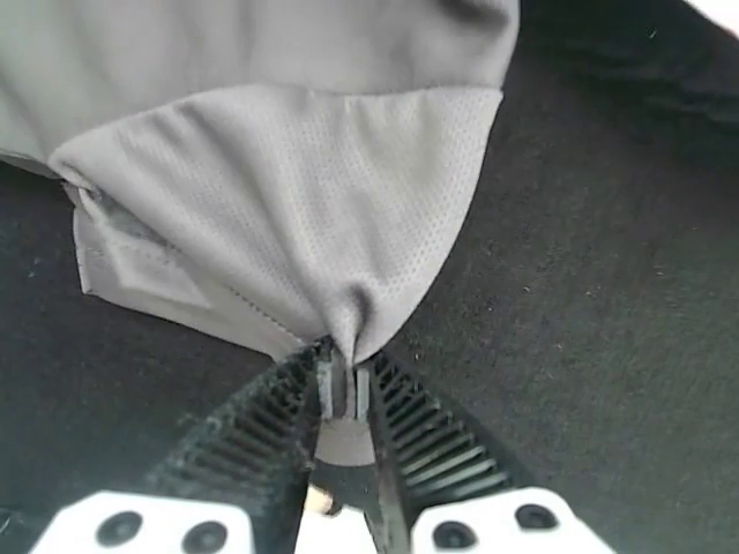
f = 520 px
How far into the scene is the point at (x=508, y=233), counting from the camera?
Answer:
8.6 in
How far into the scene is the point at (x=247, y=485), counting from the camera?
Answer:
3.4 in
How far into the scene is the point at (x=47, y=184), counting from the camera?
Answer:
8.3 in
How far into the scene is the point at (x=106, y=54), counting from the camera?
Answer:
7.0 in
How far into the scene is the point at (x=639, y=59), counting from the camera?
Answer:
7.7 in
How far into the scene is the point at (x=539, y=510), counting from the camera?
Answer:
3.1 in
